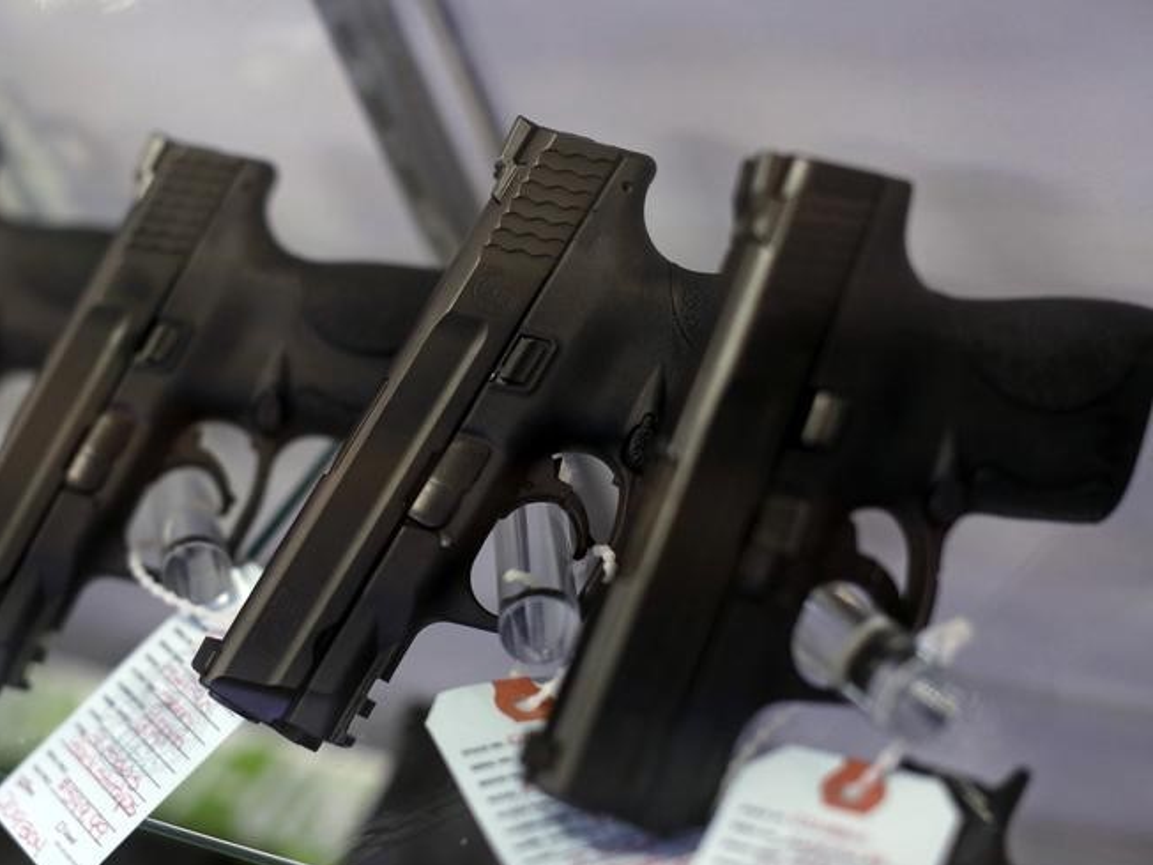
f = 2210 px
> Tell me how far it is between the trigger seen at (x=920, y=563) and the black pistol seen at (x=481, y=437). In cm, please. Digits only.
10.5
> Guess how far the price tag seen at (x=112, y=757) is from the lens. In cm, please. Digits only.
54.3
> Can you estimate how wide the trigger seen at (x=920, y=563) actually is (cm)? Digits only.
0.8
